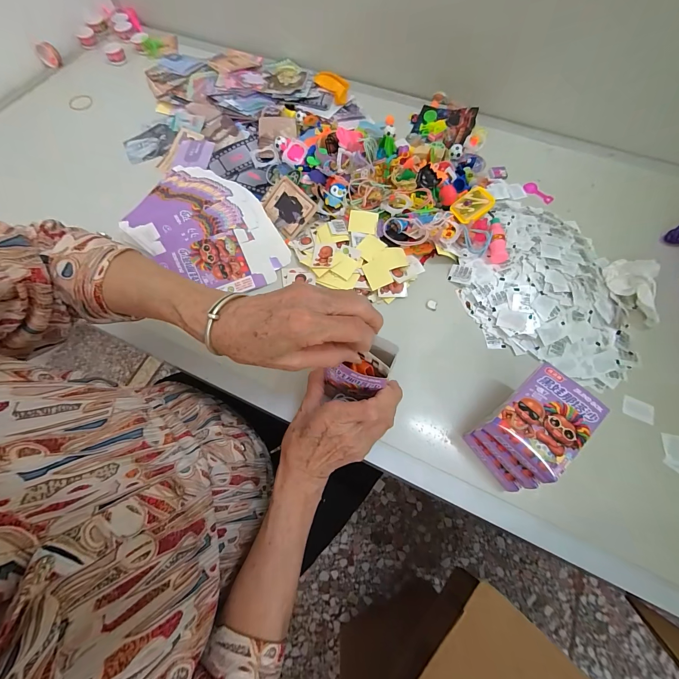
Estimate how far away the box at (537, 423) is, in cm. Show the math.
Opposite edges: (582, 386), (517, 458)
Actual span ≈ 9.1 cm
Span in the image = √((582 − 517)² + (458 − 386)²) = 97 px
Focal length ≈ 300 px
Depth = focal length × actual span / span in the image = 300 × 9.1 / 97 = 28.1 cm
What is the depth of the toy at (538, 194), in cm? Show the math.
Opposite edges: (524, 183), (550, 204)
Actual span ≈ 5.1 cm
Span in the image = √((550 − 524)² + (204 − 183)²) = 33 px
Depth = focal length × actual span / span in the image = 300 × 5.1 / 33 = 46.4 cm
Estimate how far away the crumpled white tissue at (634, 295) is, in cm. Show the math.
Opposite edges: (646, 259), (646, 325)
Actual span ≈ 8.4 cm
Span in the image = 325 − 259 = 66 px
Depth = focal length × actual span / span in the image = 300 × 8.4 / 66 = 38.2 cm
